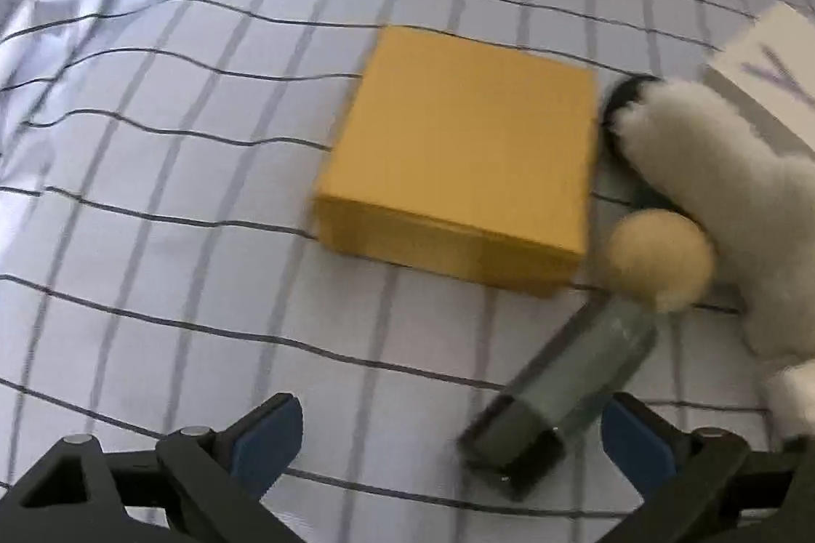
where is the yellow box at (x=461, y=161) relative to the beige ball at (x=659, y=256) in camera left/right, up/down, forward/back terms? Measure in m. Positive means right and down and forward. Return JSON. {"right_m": -0.064, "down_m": -0.030, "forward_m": 0.002}
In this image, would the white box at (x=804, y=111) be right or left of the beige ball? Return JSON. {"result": "right"}
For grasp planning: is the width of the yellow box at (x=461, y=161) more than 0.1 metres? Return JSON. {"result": false}
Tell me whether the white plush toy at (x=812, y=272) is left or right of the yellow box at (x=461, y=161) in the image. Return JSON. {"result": "right"}
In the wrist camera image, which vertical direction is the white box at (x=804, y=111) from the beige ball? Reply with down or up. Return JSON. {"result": "up"}
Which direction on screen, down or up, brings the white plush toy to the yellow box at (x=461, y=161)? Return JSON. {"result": "up"}
